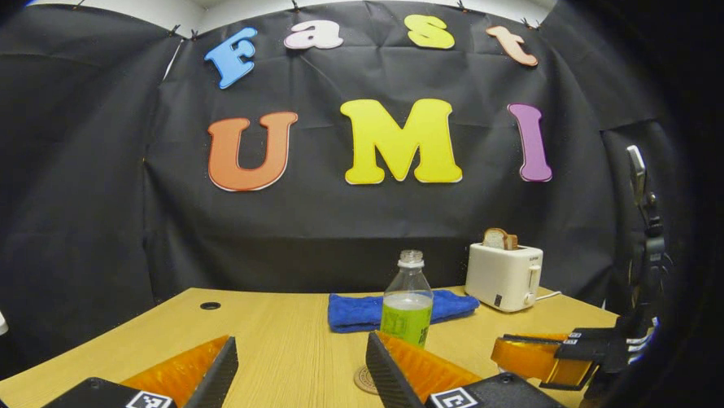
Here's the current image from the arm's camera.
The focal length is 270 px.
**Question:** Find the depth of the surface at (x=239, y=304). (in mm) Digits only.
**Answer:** 512

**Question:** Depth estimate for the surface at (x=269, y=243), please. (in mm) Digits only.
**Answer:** 656

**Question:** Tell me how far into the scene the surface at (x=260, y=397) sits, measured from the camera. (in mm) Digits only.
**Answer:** 201

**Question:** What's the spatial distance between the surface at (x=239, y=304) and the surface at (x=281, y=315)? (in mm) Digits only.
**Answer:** 124

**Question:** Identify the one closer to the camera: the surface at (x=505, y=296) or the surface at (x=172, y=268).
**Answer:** surface at (x=505, y=296)

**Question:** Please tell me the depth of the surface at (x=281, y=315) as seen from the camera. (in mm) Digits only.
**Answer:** 475

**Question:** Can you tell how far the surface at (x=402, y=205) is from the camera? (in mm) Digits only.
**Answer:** 690

